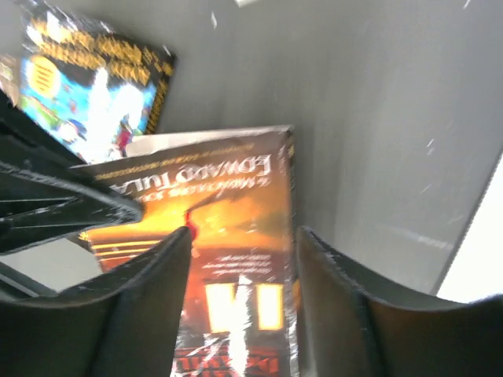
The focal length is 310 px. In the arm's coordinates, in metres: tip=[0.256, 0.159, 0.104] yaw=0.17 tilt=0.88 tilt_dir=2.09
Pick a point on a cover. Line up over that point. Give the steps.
Cover: at (93, 88)
Spot straight below the gripper: (275, 218)
Offset right in the image: about -0.166 m
Offset up in the image: about 0.099 m
Image right, in the arm's axes = (cos(yaw), sin(yaw)) = (cos(0.17), sin(0.17)) = (0.986, 0.169)
Image up, in the arm's axes = (-sin(yaw), cos(yaw)) = (-0.169, 0.986)
Move = offset right * image right + offset up * image up = -0.166 * (0.986, 0.169) + 0.099 * (-0.169, 0.986) = (-0.180, 0.070) m
New position = tip + move = (0.256, 0.159) + (-0.180, 0.070) = (0.076, 0.229) m
Distance to move = sqrt((-0.180)^2 + 0.070^2) = 0.193 m
Already lined up (within 0.02 m)? 0.193 >= 0.02, so no
